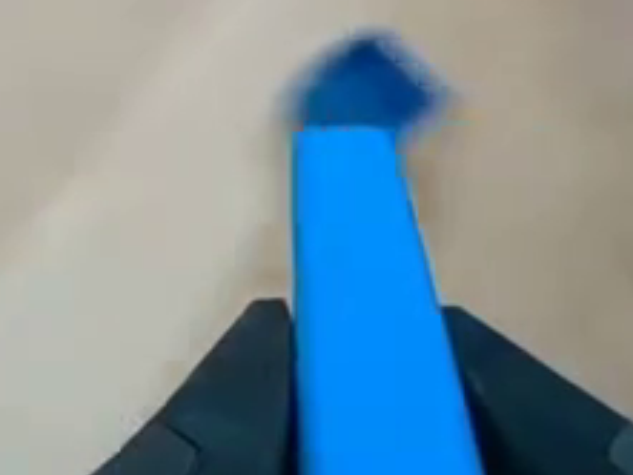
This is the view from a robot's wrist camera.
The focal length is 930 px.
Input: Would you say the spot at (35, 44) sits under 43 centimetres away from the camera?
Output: yes
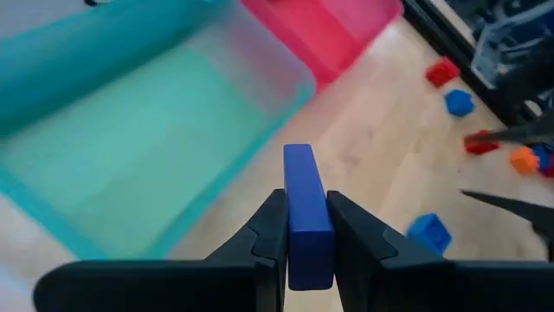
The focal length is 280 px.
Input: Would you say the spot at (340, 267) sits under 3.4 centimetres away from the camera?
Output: no
